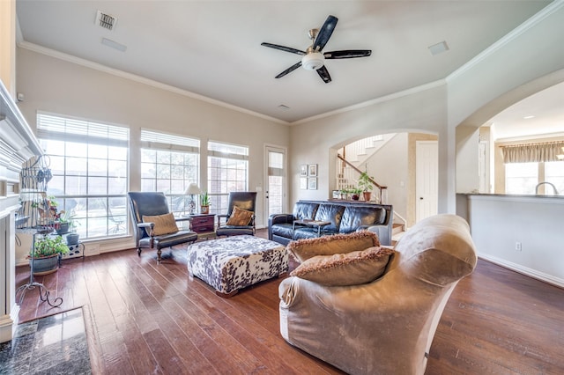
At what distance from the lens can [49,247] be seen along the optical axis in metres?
3.01

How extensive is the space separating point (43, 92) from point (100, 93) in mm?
686

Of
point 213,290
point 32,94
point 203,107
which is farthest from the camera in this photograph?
point 203,107

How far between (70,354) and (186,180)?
3.67m

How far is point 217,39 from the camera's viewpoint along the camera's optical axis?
3.07 m

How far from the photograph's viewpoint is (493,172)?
7.51 meters

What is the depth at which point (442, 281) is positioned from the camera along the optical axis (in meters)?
1.05

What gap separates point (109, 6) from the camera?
2561 mm

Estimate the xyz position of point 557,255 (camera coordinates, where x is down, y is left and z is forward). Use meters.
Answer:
(0.84, -3.37, 2.76)

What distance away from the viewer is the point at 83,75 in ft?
12.2

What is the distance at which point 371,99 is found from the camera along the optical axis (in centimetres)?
510

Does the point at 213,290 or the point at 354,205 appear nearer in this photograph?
the point at 213,290

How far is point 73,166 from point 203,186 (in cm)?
218

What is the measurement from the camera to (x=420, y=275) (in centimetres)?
109

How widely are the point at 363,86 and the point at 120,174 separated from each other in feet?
16.0

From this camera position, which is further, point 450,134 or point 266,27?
point 450,134

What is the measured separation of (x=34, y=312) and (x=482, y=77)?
6.13 meters

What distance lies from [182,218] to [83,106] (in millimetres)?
2439

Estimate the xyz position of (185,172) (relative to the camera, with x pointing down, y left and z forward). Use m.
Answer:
(-0.34, 2.10, 4.92)

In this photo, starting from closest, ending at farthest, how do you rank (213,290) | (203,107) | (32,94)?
1. (213,290)
2. (32,94)
3. (203,107)

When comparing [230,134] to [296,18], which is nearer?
[296,18]

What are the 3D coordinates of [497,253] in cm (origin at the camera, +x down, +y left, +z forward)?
(103, -333, 348)

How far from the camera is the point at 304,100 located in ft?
17.2
